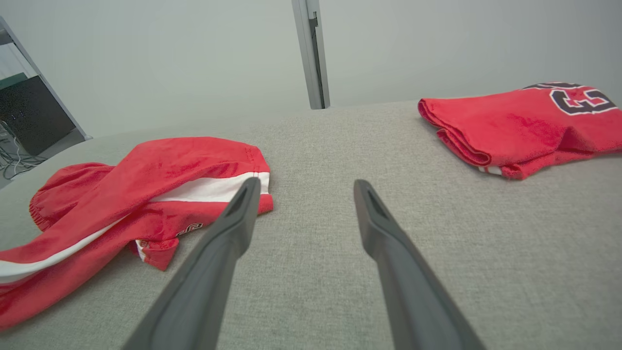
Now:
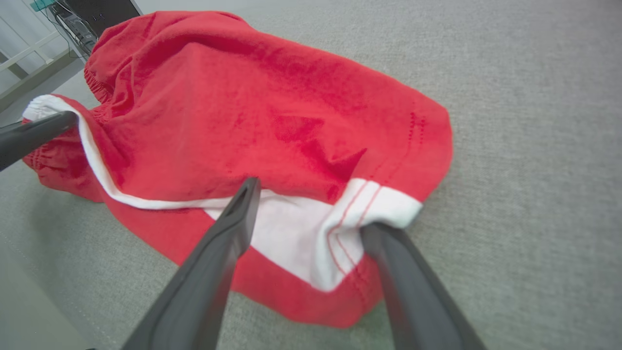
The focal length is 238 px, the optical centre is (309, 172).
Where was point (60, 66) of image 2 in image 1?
out of view
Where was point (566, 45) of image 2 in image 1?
[390, 168]
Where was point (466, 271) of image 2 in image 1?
[332, 337]
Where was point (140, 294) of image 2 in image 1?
out of view
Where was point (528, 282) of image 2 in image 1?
[366, 336]
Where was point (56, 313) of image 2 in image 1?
out of view
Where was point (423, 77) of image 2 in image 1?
[308, 199]
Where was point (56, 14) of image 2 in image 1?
out of view
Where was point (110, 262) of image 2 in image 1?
out of view
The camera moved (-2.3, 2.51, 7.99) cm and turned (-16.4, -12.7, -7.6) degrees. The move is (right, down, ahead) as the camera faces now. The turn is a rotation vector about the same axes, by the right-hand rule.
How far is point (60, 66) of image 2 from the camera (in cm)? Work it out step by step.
Match in image 1: out of view, so can't triangulate
Depth by eye: about 251.0 cm
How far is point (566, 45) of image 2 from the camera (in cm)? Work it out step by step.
Match in image 1: (390, 168)
Lens distortion: too large to triangulate
Depth by eye: about 15.0 cm
